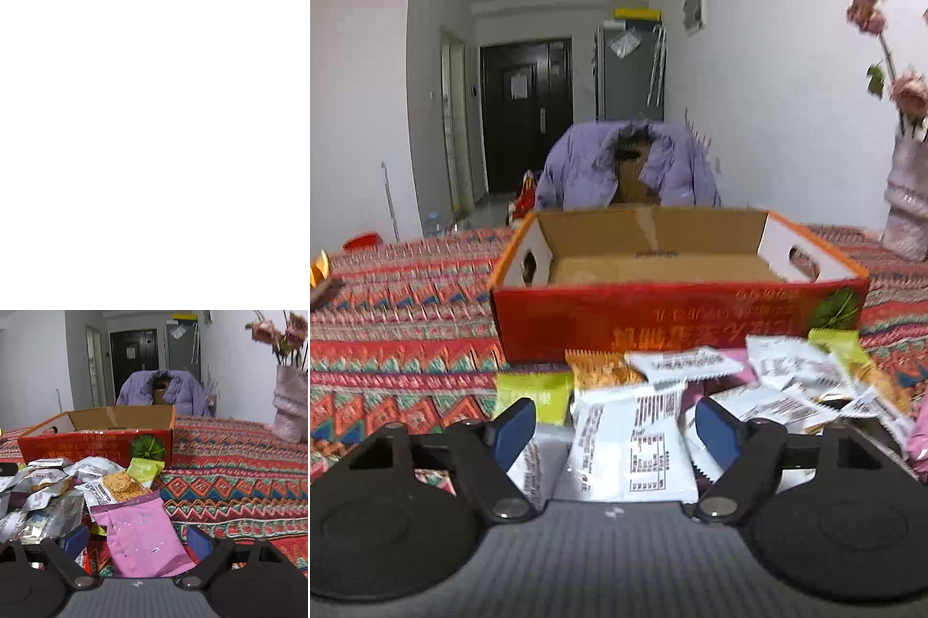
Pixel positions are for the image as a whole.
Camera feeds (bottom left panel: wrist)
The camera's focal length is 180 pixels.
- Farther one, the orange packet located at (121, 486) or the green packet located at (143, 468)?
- the green packet
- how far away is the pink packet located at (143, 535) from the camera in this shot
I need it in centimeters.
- 15.3 cm
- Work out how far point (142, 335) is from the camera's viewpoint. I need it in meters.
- 3.779 m
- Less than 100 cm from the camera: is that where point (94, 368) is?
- no
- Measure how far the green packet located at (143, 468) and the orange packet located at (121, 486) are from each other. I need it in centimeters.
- 7.2 cm
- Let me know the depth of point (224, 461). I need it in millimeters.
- 326 mm
